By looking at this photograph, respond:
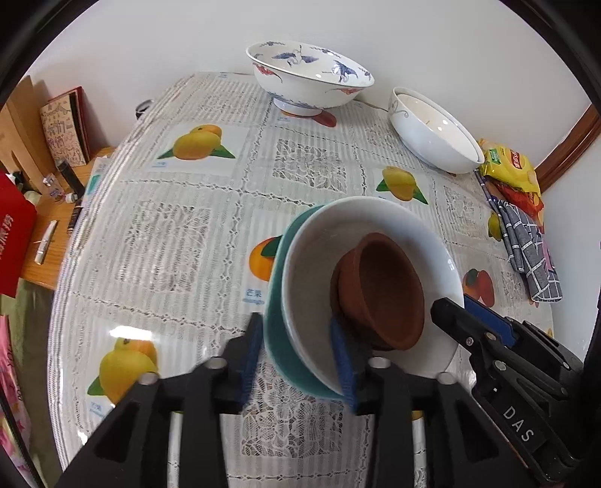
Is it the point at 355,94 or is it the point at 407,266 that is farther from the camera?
the point at 355,94

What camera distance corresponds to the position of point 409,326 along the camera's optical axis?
0.419 ft

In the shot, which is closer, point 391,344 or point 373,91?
point 391,344

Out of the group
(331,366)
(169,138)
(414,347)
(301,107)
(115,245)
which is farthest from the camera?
(301,107)

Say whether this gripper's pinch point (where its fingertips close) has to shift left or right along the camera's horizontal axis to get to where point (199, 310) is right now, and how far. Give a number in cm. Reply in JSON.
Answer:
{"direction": "left", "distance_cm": 7.2}

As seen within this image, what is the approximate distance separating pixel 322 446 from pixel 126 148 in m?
0.369

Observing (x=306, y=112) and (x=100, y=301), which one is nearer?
(x=100, y=301)

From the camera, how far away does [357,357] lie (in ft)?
0.271

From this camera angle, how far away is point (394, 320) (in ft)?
0.424

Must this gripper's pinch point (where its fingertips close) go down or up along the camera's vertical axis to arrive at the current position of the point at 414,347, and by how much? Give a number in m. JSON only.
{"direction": "down", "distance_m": 0.021}

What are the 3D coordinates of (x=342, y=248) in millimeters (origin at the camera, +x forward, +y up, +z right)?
(139, 8, 28)

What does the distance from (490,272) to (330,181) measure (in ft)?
0.909

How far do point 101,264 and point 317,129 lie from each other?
297mm

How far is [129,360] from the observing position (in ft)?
0.425

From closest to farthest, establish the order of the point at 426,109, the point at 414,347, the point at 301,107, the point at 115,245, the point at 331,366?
the point at 331,366 → the point at 414,347 → the point at 115,245 → the point at 301,107 → the point at 426,109

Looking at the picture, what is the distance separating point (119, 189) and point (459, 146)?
0.535 m

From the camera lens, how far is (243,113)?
10.13 inches

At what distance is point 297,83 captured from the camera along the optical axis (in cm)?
20.2

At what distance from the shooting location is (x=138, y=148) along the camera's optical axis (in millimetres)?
202

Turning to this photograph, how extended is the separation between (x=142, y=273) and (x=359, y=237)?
0.168m

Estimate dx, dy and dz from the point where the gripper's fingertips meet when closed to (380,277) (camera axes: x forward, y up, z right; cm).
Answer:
(0.9, 2.4, 5.3)

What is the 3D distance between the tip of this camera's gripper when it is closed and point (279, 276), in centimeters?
2.9

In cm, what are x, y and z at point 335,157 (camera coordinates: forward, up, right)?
(25.7, 12.6, 4.7)

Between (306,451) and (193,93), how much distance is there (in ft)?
1.500

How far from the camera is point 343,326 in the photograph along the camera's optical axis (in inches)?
4.16

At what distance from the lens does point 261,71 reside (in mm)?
205

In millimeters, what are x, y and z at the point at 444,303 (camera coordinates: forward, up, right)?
(123, -26, 93)
